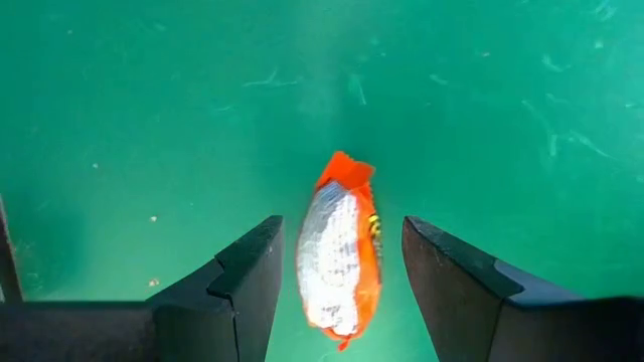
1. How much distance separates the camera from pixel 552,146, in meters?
0.127 m
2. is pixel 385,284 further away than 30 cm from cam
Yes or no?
no
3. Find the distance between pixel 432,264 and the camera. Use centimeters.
8.5 cm
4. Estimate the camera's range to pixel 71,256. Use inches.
6.7 in
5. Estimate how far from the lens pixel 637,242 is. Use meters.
0.131 m
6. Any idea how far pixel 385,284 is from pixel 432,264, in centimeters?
6.8 cm
